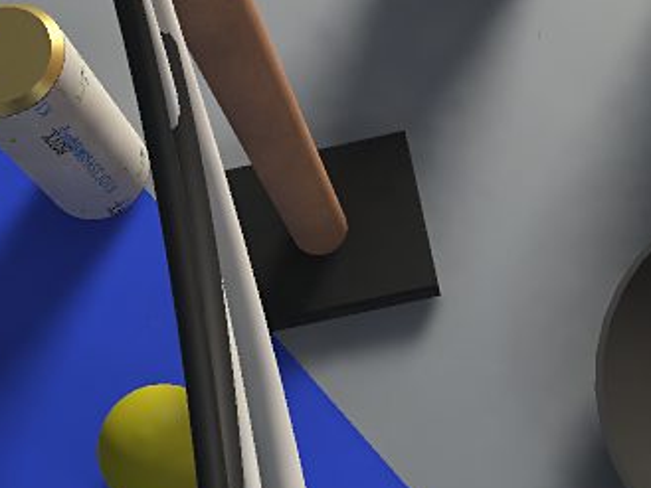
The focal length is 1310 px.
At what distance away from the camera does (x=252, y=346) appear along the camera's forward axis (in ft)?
1.128

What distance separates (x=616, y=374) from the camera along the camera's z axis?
0.566m

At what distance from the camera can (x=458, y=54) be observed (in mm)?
659

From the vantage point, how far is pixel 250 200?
0.635 metres

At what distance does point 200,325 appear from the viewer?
0.281m
